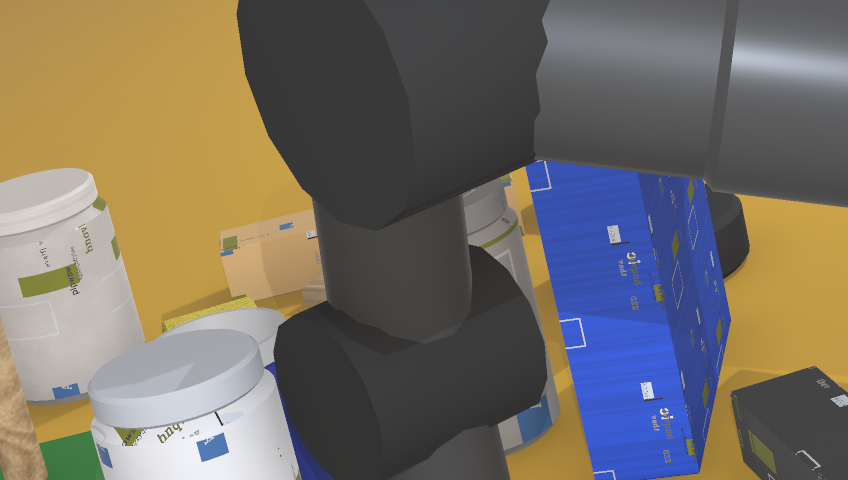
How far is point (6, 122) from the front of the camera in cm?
218.9

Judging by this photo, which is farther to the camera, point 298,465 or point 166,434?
point 298,465

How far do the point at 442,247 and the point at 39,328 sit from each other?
20.37 inches

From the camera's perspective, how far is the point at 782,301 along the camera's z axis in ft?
4.43

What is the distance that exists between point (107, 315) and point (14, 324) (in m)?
0.06

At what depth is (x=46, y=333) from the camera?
143.6cm

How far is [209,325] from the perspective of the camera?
1.30 metres

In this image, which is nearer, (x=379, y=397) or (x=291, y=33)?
(x=291, y=33)

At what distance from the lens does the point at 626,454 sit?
3.828ft

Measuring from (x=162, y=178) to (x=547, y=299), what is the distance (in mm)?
537

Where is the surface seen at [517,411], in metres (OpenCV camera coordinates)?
(0.040, 0.073, 1.031)

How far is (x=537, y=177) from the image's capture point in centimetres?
112.5

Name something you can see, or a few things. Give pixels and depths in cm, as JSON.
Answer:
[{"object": "jar", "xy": [62, 284], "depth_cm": 142.9}]

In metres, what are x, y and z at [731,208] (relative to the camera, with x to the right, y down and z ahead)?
(0.180, -0.018, 1.411)

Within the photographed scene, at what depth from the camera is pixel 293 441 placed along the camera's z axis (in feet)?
3.71

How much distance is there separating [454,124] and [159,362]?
0.50 m

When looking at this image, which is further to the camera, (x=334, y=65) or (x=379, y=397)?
(x=379, y=397)

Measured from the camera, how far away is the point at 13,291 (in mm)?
1430
